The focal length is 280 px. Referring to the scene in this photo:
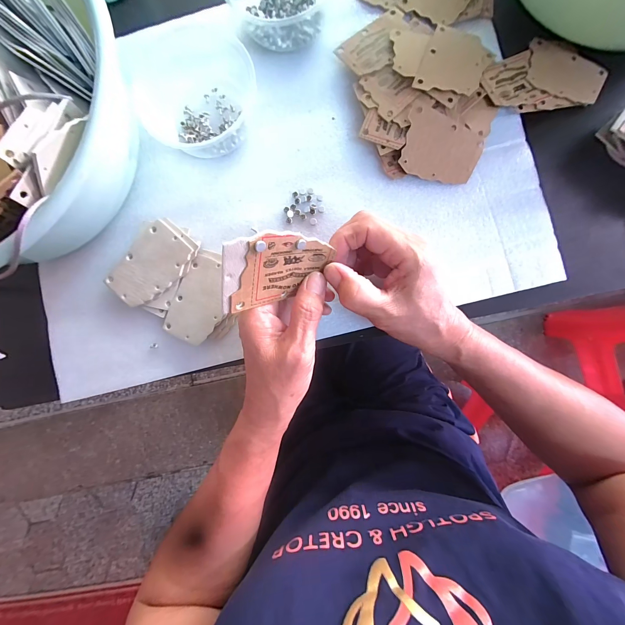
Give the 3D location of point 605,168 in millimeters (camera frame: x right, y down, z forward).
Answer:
(294, -144, 279)

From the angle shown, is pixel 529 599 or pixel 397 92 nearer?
pixel 529 599

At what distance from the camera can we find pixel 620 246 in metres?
0.269

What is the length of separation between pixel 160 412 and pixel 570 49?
1.308 meters

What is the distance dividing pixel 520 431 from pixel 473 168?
25.7 cm

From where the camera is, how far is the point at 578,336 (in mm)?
874

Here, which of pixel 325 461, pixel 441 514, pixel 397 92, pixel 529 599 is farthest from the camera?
pixel 325 461

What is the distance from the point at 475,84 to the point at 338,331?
261mm

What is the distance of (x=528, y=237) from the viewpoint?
266 mm

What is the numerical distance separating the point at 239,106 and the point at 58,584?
165.1cm

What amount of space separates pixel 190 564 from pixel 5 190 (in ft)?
1.036

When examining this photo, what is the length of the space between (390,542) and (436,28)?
0.456 meters

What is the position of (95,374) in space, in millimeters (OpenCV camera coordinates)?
(-226, 65, 291)

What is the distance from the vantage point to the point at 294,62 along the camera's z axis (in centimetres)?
28.7

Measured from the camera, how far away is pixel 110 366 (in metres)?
0.291

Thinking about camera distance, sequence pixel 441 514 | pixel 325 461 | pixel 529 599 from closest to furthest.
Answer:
1. pixel 529 599
2. pixel 441 514
3. pixel 325 461

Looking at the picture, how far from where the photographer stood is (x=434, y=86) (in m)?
0.258

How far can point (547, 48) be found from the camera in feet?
0.914

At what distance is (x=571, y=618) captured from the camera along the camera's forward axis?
14.1 centimetres

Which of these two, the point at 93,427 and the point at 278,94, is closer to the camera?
the point at 278,94

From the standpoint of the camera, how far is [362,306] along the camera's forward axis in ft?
0.643

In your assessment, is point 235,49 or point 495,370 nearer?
point 495,370

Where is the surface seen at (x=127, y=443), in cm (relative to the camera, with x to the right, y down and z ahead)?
(-71.3, 50.6, 107.6)
